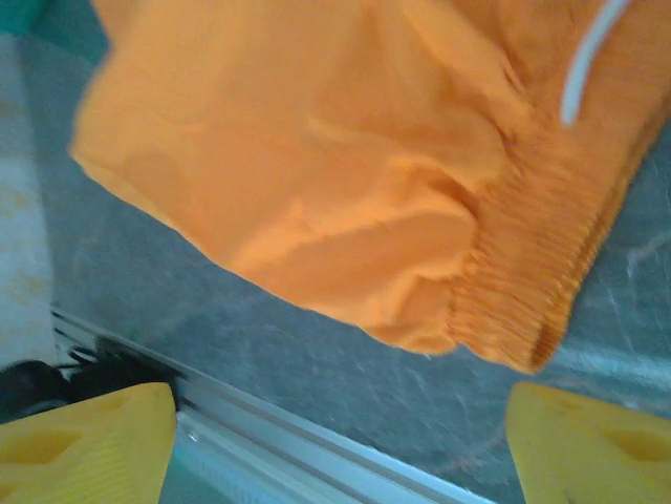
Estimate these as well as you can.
- Any idea how far the white drawstring at x=587, y=63 is from the waistband at x=535, y=263?
- My estimate is 0.077 m.
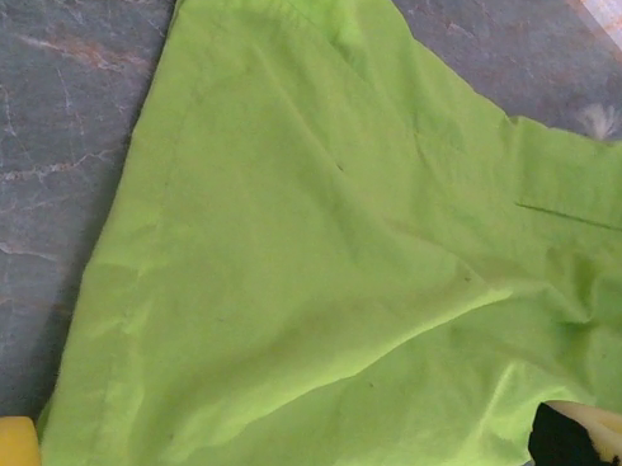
- Any idea how far the cloth at x=358, y=293 is from point x=22, y=71?
- My estimate is 0.173 m.
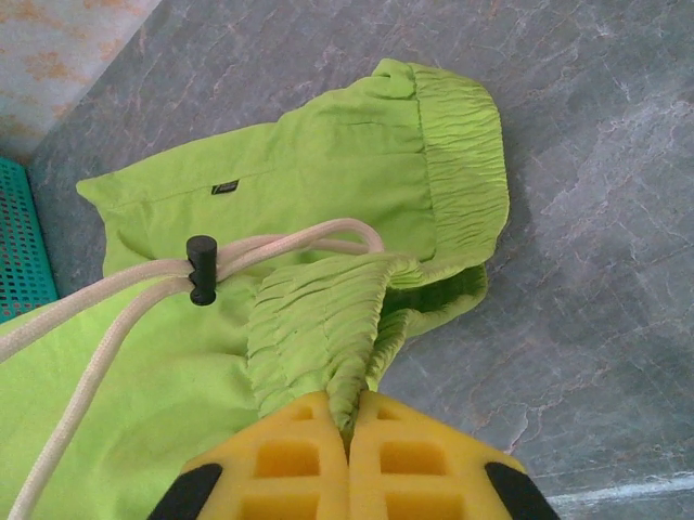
- Any idea how far point x=495, y=306 is from point x=645, y=88?
- My estimate is 0.161 m.
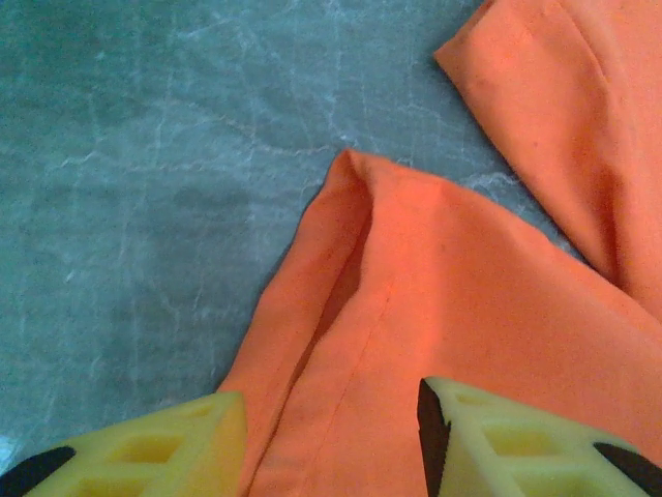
- Any idea how far the orange shorts at x=465, y=312 is from point x=272, y=63?
- My estimate is 0.101 m.
